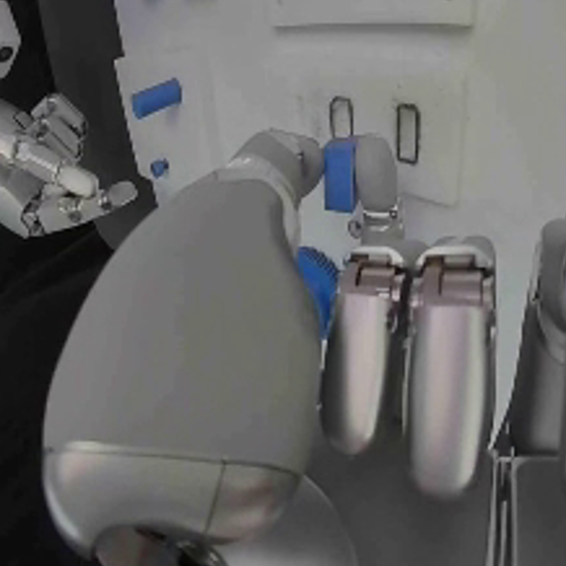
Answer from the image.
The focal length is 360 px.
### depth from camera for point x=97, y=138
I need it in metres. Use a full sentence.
From the viewpoint of this photo, point x=97, y=138 is 0.473 m away.

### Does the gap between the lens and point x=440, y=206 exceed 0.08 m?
yes

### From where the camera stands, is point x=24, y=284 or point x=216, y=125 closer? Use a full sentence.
Measured from the camera, the closer of point x=24, y=284 and point x=216, y=125 is point x=216, y=125.

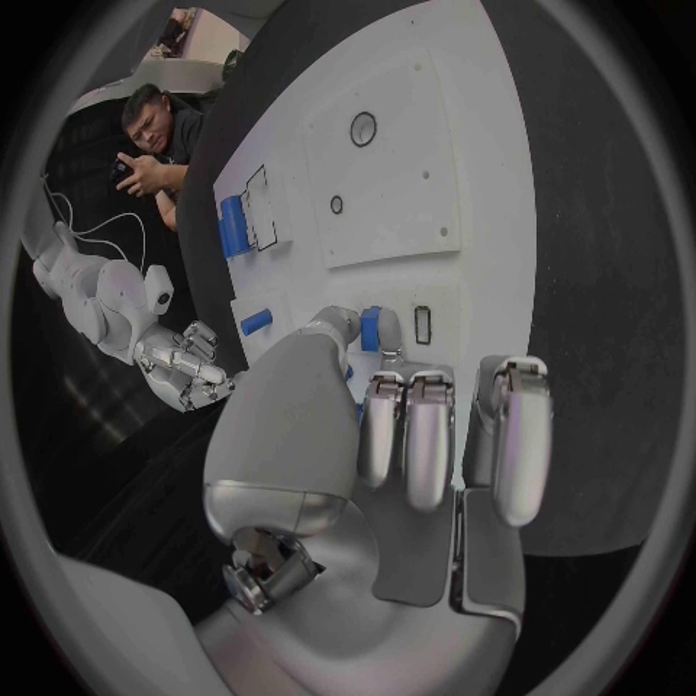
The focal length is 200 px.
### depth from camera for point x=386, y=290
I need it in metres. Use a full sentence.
From the viewpoint of this photo, point x=386, y=290 is 0.147 m away.

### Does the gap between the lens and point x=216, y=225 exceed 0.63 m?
no

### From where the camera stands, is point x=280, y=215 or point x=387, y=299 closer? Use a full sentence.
Measured from the camera, the closer of point x=280, y=215 and point x=387, y=299 is point x=387, y=299.

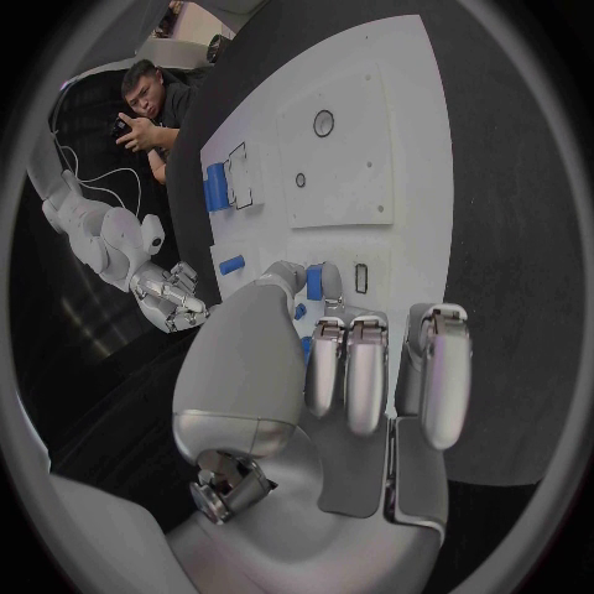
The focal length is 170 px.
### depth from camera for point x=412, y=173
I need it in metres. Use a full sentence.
From the viewpoint of this photo, point x=412, y=173 is 0.103 m away.

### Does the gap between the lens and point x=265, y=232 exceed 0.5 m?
no

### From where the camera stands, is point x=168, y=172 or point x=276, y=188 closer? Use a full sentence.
Measured from the camera, the closer of point x=168, y=172 and point x=276, y=188 is point x=276, y=188.

